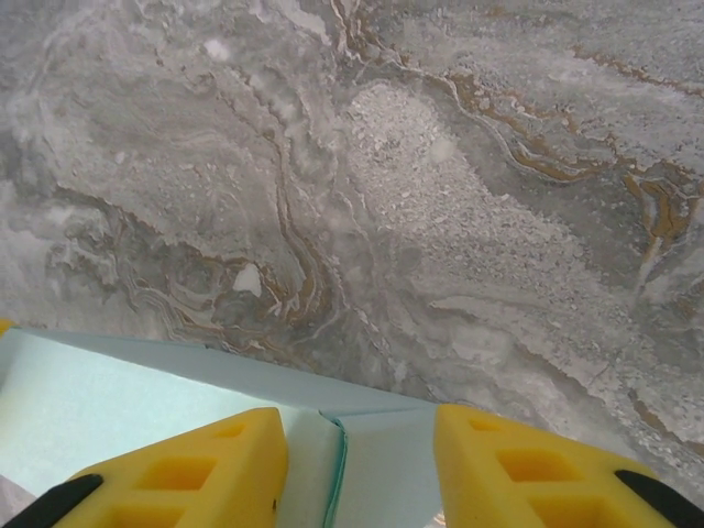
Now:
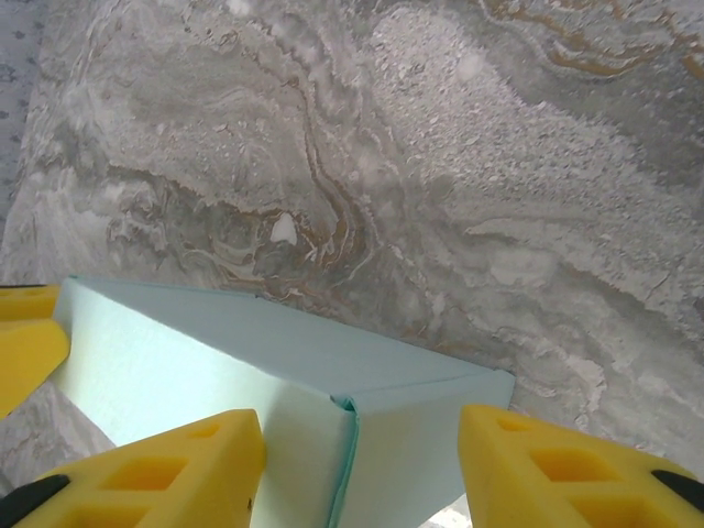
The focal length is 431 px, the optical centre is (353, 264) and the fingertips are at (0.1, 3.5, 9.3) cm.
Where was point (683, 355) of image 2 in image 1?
[618, 439]
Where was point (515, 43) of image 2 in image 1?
[484, 136]
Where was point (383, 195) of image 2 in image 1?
[352, 259]
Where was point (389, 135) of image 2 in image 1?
[362, 202]
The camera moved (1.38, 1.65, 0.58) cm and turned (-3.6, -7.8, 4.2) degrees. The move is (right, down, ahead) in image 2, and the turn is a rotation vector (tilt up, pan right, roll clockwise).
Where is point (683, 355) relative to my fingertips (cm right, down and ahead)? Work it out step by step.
Same point in image 1: (618, 439)
Lens distortion: small
Corrected for the turn = (618, 439) rotated by (3.6, 7.8, -4.2) degrees = (712, 401)
Shift in y = 401 - 355 = 46 px
Pixels from centre = 401 - 264 = 137 px
Depth = (focal length * move down - pixels from centre * move ahead) / shift = (431 * 1.65 - 137 * 0.58) / 46 = (711.15 - 79.46) / 46 = 631.69 / 46 = 13.7 cm
Right of the camera = (x - centre x) * depth / focal length = (683 - 353) * 13.7 / 431 = 10.5 cm
Down from the camera = (y - centre y) * depth / focal length = (355 - 264) * 13.7 / 431 = 2.9 cm
From the fingertips = (right, down, depth) - fingertips = (10.5, 2.9, 13.7) - (0.1, 3.5, 9.3) = (10.4, -0.6, 4.4) cm
Would the fingertips close on that exact spot? no
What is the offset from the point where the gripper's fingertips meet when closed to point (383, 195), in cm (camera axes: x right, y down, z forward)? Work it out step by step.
Same point in image 1: (352, 259)
Lens distortion: small
Corrected for the turn = (352, 259) rotated by (3.6, 7.8, -4.2) degrees = (410, 230)
Shift in y = 230 - 195 = 35 px
Pixels from centre = 230 - 264 = -34 px
Depth = (focal length * move down - pixels from centre * move ahead) / shift = (431 * 1.65 - (-34) * 0.58) / 35 = (711.15 - (-19.72)) / 35 = 730.87 / 35 = 20.9 cm
Right of the camera = (x - centre x) * depth / focal length = (383 - 353) * 20.9 / 431 = 1.5 cm
Down from the camera = (y - centre y) * depth / focal length = (195 - 264) * 20.9 / 431 = -3.3 cm
From the fingertips = (right, down, depth) - fingertips = (1.5, -3.3, 20.9) - (0.1, 3.5, 9.3) = (1.4, -6.8, 11.6) cm
Would the fingertips close on that exact spot? no
